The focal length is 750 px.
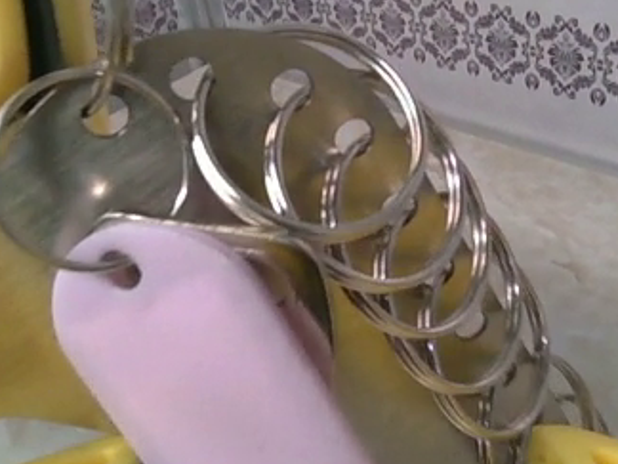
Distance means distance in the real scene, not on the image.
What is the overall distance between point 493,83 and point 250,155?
0.611 m

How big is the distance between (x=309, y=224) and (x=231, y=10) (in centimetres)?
83.1

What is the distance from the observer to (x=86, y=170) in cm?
7.2

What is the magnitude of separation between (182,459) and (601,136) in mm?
592

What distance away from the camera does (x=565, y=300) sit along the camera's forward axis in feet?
1.551

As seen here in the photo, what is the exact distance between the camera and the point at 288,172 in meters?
0.080

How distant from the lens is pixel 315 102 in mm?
84

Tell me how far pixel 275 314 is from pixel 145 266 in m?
0.013

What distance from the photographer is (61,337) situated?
2.87 inches

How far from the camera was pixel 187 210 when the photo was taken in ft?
0.238

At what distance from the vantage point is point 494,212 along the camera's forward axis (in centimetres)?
55.7

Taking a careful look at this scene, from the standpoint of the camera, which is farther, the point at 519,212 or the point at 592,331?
the point at 519,212

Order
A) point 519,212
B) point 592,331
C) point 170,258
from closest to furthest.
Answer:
1. point 170,258
2. point 592,331
3. point 519,212

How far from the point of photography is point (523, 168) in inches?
23.41

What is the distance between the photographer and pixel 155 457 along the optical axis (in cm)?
7.6

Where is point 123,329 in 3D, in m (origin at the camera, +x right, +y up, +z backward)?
(-0.017, -0.009, -0.071)

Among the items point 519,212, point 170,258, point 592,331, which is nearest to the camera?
point 170,258

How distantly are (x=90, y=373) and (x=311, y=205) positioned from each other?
0.091 feet

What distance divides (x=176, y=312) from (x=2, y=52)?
0.028 metres

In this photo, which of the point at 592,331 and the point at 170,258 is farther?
the point at 592,331

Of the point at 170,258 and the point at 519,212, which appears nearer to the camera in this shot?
the point at 170,258

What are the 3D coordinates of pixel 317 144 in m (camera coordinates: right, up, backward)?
(0.001, 0.010, -0.083)

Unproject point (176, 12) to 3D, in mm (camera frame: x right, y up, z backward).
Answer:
(-154, 256, -869)
